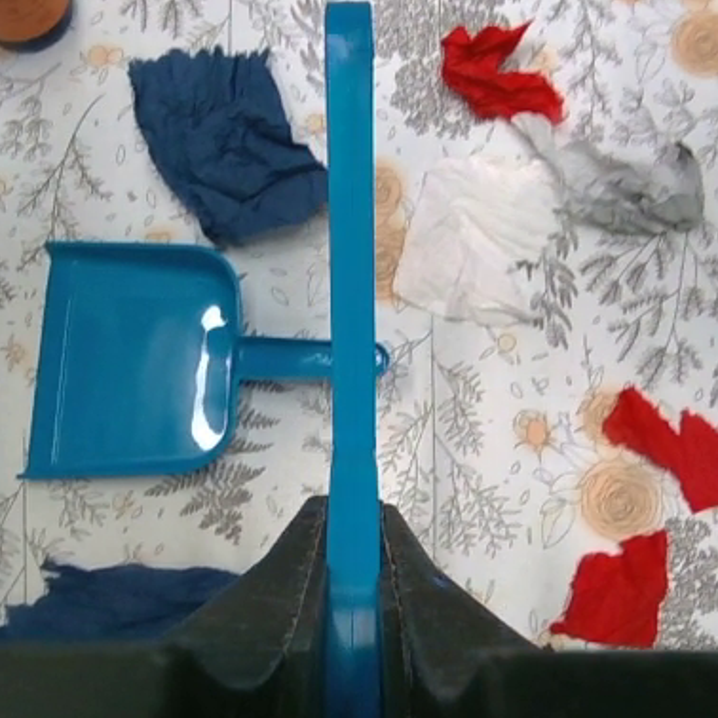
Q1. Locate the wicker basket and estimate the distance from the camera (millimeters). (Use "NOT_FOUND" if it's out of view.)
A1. NOT_FOUND

